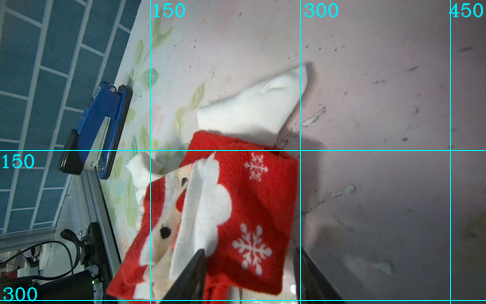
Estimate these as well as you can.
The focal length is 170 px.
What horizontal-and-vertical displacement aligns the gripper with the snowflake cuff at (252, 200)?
Right: 0.4 centimeters / up: 2.8 centimeters.
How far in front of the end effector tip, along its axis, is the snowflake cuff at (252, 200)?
Approx. 0.9 centimeters.
